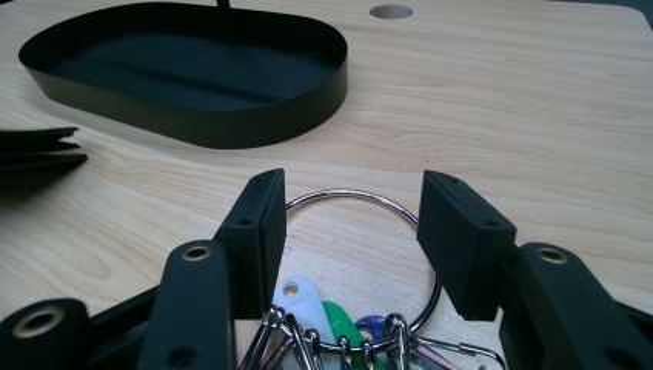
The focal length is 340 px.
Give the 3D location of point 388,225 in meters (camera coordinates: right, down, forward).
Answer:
(0.032, 0.021, 0.170)

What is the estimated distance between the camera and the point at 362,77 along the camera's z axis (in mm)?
281

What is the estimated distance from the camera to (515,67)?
0.283 m

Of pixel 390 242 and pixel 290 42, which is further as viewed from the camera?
pixel 290 42

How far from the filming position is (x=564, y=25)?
0.340m

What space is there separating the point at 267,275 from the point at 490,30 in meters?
0.364

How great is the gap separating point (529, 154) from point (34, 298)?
0.270m

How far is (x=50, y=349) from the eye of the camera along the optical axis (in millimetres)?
49

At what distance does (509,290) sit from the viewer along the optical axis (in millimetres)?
68

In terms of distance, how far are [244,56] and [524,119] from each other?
24.1 cm

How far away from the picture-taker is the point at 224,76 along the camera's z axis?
29.0 centimetres

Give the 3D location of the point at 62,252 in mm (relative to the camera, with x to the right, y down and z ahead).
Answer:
(-133, 34, 168)

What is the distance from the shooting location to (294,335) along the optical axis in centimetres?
11.8

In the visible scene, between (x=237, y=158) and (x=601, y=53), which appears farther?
(x=601, y=53)

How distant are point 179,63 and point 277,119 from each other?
16.5cm

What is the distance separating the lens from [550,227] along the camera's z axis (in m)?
0.165

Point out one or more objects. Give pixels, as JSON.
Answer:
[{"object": "key ring", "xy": [362, 255]}]

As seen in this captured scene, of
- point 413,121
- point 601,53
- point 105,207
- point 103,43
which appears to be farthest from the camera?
point 103,43
